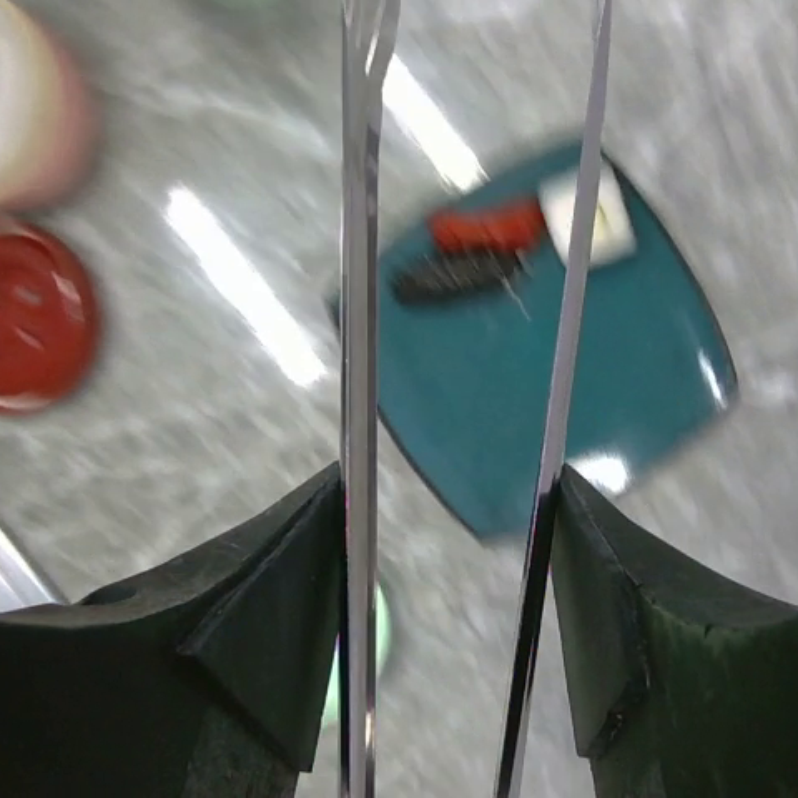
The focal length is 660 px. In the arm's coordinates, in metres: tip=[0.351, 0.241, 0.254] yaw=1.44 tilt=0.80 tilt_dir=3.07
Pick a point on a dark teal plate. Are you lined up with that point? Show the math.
Dark teal plate: at (466, 366)
Where the gripper would land if it went straight down: (496, 398)
Offset right in the image: about -0.017 m
Offset up in the image: about 0.018 m
Image right, in the arm's axes = (cos(yaw), sin(yaw)) = (cos(1.44), sin(1.44)) = (0.130, 0.991)
Image up, in the arm's axes = (-sin(yaw), cos(yaw)) = (-0.991, 0.130)
Move = offset right * image right + offset up * image up = -0.017 * (0.130, 0.991) + 0.018 * (-0.991, 0.130) = (-0.020, -0.015) m
Target = tip + move = (0.351, 0.241) + (-0.020, -0.015) = (0.331, 0.226) m
Length of the move = sqrt((-0.020)^2 + (-0.015)^2) = 0.025 m
Lined up (within 0.02 m)? 0.025 >= 0.02, so no
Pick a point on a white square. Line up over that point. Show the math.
White square: at (614, 233)
Where the gripper would land if it went straight down: (496, 398)
Offset right in the image: about 0.064 m
Offset up in the image: about 0.089 m
Image right, in the arm's axes = (cos(yaw), sin(yaw)) = (cos(1.44), sin(1.44)) = (0.130, 0.991)
Image up, in the arm's axes = (-sin(yaw), cos(yaw)) = (-0.991, 0.130)
Move = offset right * image right + offset up * image up = 0.064 * (0.130, 0.991) + 0.089 * (-0.991, 0.130) = (-0.080, 0.075) m
Target = tip + move = (0.351, 0.241) + (-0.080, 0.075) = (0.271, 0.316) m
Length of the move = sqrt((-0.080)^2 + 0.075^2) = 0.110 m
Already lined up (within 0.02 m)? 0.110 >= 0.02, so no
